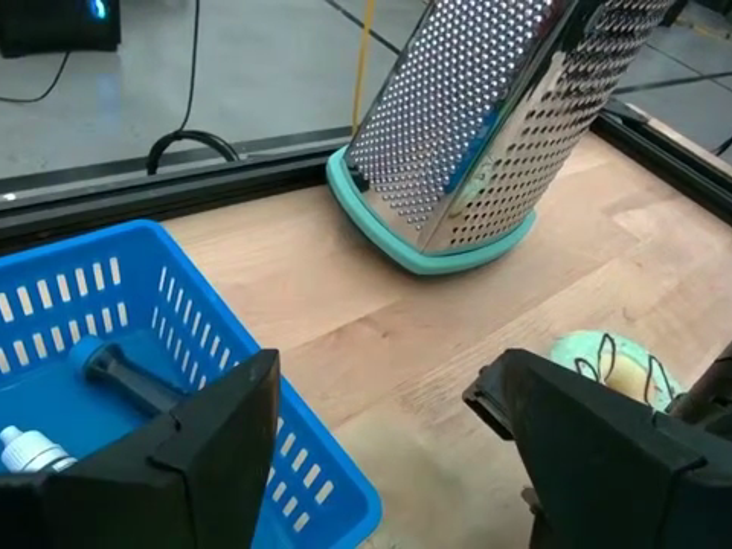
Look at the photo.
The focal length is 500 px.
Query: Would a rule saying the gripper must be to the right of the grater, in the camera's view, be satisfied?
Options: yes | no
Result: no
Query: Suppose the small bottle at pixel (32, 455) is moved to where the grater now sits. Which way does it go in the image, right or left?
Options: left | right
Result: right
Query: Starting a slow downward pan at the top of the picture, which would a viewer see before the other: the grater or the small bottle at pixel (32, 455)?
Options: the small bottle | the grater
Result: the grater
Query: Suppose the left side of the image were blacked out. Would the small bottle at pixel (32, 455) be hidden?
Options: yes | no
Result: yes
